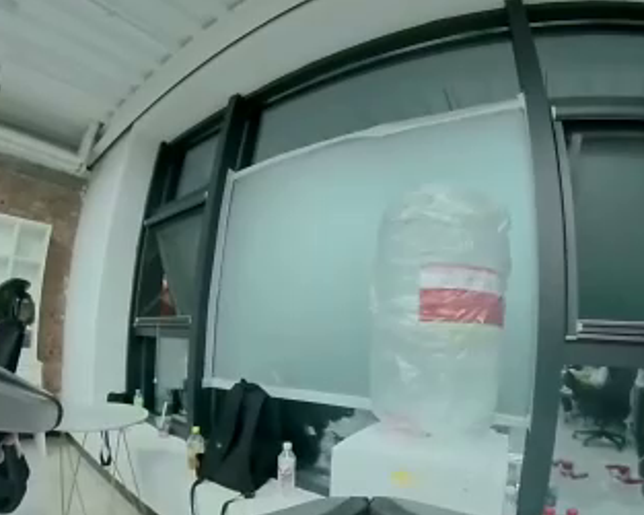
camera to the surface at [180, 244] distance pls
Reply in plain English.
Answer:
It's 214.5 cm away.
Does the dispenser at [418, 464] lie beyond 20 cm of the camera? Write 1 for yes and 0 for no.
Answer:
1
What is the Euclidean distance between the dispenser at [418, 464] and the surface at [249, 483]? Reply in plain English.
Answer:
Around 97.5 cm.
